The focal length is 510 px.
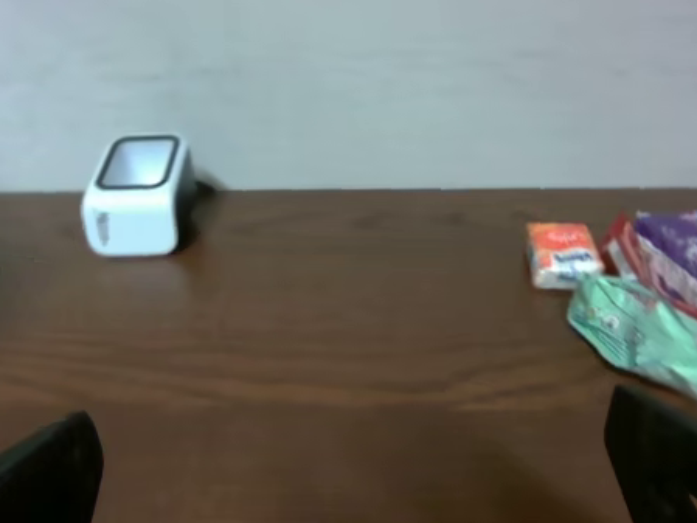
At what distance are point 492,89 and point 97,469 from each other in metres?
0.550

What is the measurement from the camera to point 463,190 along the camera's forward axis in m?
0.614

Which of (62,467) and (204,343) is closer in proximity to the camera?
(62,467)

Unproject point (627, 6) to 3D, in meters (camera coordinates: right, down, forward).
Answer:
(0.279, -0.255, 0.505)

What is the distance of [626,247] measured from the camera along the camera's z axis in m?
0.416

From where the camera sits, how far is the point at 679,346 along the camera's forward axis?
303 millimetres

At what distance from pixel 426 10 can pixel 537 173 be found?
22.7 cm

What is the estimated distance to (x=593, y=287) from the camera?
0.363m

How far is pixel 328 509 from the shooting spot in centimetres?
26.4

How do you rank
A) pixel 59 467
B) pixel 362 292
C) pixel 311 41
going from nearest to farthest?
1. pixel 59 467
2. pixel 362 292
3. pixel 311 41

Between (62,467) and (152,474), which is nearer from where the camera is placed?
(62,467)

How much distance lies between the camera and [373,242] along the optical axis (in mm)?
505

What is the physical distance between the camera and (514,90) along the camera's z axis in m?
0.550

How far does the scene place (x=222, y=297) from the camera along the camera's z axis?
0.428 meters

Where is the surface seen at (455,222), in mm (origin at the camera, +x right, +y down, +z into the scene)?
(114, -42, 543)

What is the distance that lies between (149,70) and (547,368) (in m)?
0.497

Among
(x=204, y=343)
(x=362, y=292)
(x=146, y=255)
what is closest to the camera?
(x=204, y=343)

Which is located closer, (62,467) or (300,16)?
(62,467)

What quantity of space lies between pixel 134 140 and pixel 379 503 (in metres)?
0.428

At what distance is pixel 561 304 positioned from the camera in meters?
0.416

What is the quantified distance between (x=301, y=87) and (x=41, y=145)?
32.7cm

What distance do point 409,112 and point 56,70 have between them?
0.396 meters

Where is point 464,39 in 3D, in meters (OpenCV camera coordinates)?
(0.121, -0.231, 0.523)
